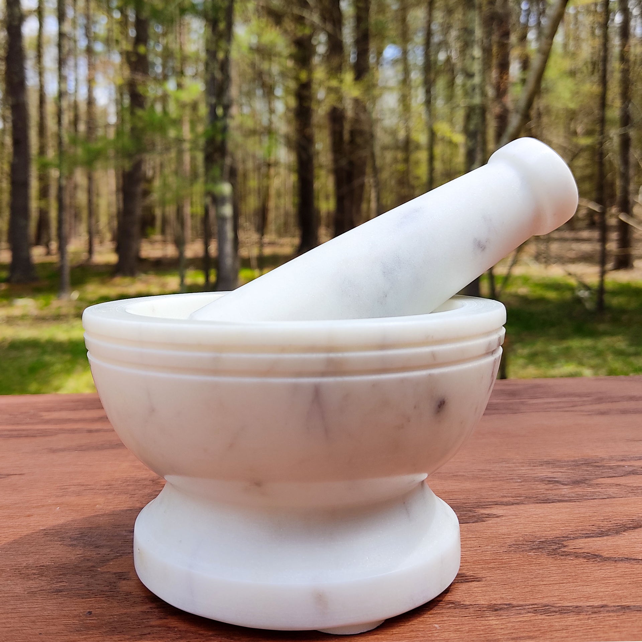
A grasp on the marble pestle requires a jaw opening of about 34mm.
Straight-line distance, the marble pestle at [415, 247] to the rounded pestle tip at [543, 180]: 51mm.
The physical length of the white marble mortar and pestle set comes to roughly 164mm.
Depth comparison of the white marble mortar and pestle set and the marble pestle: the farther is the marble pestle.
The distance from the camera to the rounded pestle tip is 336mm.
